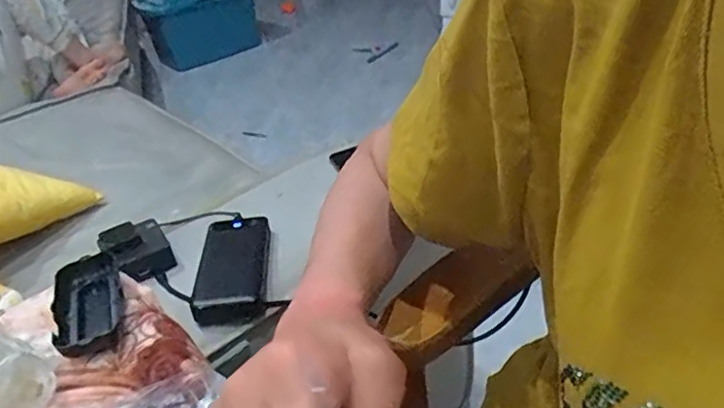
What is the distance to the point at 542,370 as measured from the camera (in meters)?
0.417

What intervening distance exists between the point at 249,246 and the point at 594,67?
0.503 metres

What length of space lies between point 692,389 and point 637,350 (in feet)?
0.069

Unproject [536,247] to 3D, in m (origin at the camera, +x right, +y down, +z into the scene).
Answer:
(0.097, 0.024, 0.323)

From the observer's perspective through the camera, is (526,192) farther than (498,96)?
Yes

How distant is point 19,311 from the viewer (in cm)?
51.8

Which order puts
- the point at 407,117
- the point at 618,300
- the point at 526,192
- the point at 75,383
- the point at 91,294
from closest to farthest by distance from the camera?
the point at 618,300 < the point at 526,192 < the point at 407,117 < the point at 75,383 < the point at 91,294

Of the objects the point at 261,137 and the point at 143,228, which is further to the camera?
the point at 261,137

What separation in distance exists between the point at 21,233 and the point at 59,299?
599mm

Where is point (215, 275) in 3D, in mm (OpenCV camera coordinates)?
(-157, 76, 622)

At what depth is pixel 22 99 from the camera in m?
1.967

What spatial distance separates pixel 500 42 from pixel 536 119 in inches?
1.59

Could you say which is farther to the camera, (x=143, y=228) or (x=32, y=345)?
(x=143, y=228)

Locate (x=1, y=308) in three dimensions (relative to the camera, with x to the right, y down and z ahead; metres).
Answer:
(-0.501, 0.145, 0.807)

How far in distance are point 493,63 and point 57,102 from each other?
6.471ft

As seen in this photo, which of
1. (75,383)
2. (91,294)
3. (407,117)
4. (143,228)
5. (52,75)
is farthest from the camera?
(52,75)

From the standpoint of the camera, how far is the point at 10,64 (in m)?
2.031

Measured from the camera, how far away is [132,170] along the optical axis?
1254 mm

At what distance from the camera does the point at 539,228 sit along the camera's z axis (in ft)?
1.010

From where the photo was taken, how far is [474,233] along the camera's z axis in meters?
0.356

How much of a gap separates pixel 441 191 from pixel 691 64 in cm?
16.5

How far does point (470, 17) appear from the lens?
269 millimetres

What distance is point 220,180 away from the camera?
49.07 inches
